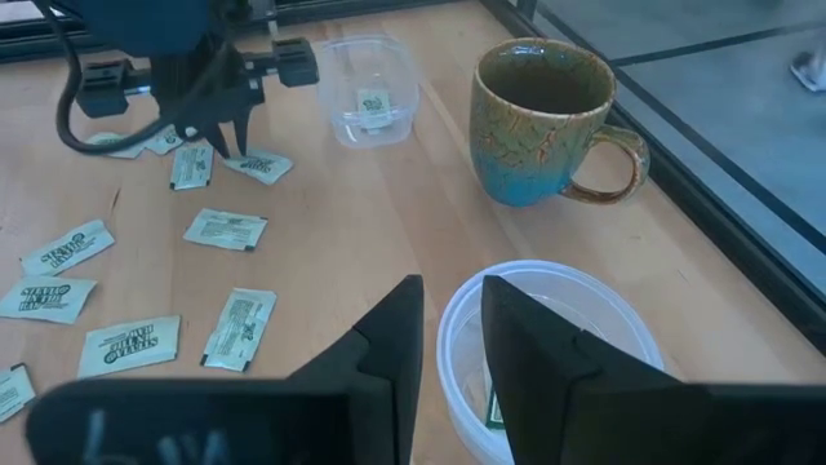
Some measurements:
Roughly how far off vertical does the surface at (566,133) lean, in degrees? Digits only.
6

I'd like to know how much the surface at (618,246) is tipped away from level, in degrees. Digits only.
0

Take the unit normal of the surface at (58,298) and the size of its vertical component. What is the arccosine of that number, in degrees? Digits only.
0

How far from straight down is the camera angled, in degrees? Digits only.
39

